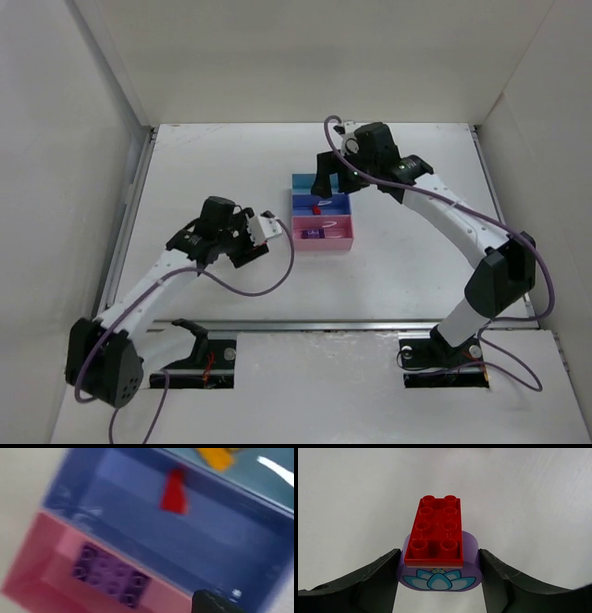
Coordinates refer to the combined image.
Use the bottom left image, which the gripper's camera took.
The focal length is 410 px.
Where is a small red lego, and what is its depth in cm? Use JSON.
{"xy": [175, 492], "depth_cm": 31.3}
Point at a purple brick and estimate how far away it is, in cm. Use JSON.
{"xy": [110, 574], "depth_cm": 33.1}
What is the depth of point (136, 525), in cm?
33.9
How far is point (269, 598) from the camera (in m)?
0.241
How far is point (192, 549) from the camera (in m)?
0.324
